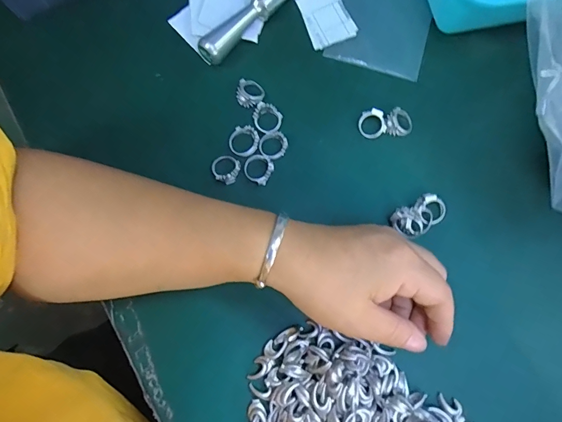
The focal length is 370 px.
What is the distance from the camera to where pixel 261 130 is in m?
0.289

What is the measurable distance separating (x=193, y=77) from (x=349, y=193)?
15.8 cm

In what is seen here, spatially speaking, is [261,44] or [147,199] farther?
[261,44]

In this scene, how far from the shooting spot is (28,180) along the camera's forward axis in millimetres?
218

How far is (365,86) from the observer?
1.008 ft

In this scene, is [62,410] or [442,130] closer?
[62,410]

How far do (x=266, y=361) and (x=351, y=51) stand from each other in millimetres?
251

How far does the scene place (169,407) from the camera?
10.05 inches

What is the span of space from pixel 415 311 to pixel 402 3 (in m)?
0.256

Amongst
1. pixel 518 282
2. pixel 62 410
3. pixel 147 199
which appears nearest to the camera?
pixel 62 410

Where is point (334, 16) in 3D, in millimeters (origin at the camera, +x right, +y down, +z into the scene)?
(45, -162, 310)

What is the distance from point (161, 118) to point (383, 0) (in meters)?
0.216

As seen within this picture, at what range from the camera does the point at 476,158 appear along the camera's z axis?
0.301 m

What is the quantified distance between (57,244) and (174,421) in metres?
0.142

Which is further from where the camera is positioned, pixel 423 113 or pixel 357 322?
pixel 423 113

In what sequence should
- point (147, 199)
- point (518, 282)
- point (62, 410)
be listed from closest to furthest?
1. point (62, 410)
2. point (147, 199)
3. point (518, 282)

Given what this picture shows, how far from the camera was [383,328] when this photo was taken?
0.221 metres

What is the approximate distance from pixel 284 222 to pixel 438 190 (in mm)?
148

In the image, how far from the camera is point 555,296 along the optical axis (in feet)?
0.921

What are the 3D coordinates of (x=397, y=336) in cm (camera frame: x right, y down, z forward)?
(7.1, 7.7, 22.8)

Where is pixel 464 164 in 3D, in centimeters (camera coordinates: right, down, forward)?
(14.9, -3.8, 30.2)

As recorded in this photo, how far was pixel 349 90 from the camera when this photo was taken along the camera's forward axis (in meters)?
0.307

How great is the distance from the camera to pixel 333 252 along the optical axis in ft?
0.709
